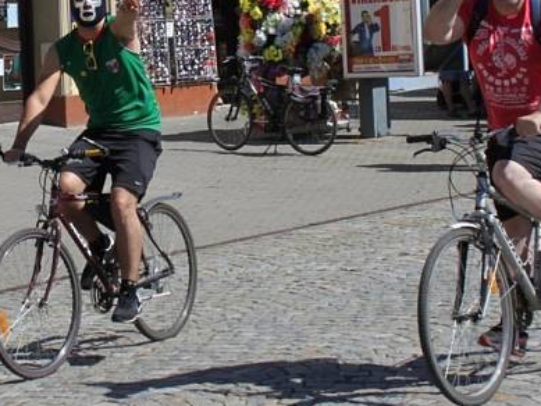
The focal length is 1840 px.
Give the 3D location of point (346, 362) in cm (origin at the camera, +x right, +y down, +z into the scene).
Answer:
(33, 70, 806)

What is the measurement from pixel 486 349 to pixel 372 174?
10.2 m

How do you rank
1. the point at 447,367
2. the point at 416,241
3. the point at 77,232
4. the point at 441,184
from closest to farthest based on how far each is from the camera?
the point at 447,367 → the point at 77,232 → the point at 416,241 → the point at 441,184

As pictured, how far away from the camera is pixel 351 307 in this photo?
9.64 meters

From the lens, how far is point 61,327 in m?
8.27

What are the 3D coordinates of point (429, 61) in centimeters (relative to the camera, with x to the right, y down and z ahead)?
(250, -222, 2890)

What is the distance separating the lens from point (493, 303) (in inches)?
282

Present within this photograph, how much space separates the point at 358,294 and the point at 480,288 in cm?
303

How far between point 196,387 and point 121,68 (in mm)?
1647

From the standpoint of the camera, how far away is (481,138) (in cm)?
740

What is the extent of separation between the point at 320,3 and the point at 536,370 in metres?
12.7

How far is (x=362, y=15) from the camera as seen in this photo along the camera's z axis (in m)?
20.2

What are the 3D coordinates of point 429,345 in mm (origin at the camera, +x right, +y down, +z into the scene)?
(590, 531, 6844)

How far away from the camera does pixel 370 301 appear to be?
985 cm

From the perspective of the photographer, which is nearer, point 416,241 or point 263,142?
point 416,241

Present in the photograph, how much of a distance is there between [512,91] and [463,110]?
624 inches

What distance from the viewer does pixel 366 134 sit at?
20744 mm

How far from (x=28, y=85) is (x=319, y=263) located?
11416mm

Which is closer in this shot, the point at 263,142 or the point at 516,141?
the point at 516,141

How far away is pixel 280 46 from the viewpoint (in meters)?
19.8

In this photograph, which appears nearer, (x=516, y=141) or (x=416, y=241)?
(x=516, y=141)

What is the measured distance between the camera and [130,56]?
852 centimetres

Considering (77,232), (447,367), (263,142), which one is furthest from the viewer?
(263,142)
